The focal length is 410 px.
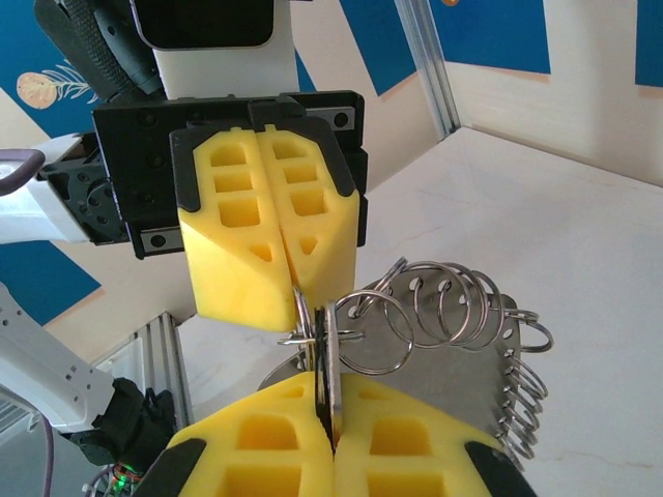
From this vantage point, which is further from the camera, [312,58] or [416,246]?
[312,58]

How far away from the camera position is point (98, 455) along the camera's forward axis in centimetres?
48.7

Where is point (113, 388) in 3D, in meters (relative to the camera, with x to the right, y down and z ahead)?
(-0.268, 0.174, 0.501)

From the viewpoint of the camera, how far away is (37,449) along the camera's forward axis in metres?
0.697

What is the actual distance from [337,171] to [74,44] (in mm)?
162

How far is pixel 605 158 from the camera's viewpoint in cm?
59.9

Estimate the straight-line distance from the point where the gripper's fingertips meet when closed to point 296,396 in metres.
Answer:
0.017

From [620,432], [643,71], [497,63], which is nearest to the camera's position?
[620,432]

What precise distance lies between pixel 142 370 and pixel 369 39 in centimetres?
73.4

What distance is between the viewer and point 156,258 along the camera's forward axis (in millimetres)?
771

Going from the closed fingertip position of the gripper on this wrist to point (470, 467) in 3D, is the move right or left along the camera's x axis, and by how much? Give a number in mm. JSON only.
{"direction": "right", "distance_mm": 19}

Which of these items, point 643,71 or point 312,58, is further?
point 312,58

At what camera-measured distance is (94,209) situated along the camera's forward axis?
0.786 feet

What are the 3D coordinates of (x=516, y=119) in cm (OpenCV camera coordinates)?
(33.2, -22.9, 71.9)

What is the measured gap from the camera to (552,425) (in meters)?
0.393

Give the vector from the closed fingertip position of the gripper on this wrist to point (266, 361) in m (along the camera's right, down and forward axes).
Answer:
(-0.096, 0.138, 0.522)

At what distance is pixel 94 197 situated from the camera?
0.767 ft

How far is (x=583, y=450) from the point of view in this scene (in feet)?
1.207

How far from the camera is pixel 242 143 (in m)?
0.124

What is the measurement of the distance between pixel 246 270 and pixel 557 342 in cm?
45.4

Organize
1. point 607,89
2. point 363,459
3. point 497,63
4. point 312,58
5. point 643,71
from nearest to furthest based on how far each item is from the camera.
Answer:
point 363,459 → point 643,71 → point 607,89 → point 497,63 → point 312,58

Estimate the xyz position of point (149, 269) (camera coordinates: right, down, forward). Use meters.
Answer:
(-0.344, 0.041, 0.775)

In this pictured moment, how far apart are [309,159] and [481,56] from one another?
705mm

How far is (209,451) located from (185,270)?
2.596ft

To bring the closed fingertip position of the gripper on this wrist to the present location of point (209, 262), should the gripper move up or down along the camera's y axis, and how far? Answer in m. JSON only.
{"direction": "up", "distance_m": 0.030}

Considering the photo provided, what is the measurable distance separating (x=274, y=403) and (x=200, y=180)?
0.213 ft

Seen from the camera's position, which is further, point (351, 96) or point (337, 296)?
point (351, 96)
